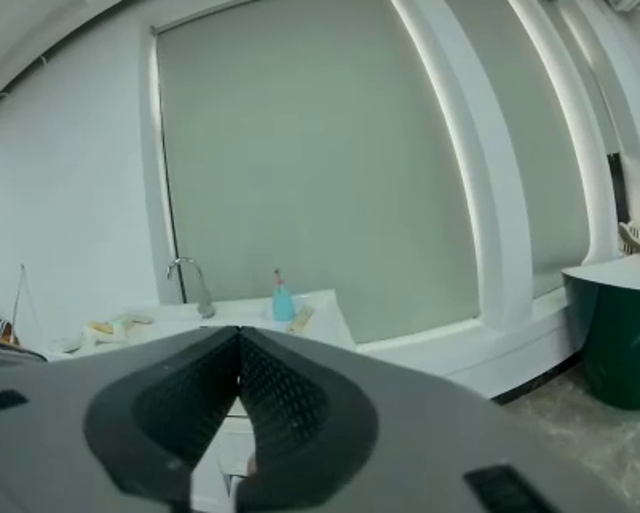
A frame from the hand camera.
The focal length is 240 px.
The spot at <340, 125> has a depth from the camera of 108 centimeters.
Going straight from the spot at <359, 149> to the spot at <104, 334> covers 131 centimeters.
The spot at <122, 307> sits 93 centimeters from the camera.
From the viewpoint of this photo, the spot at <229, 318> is 88 centimeters away.
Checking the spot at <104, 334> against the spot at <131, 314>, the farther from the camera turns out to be the spot at <131, 314>.
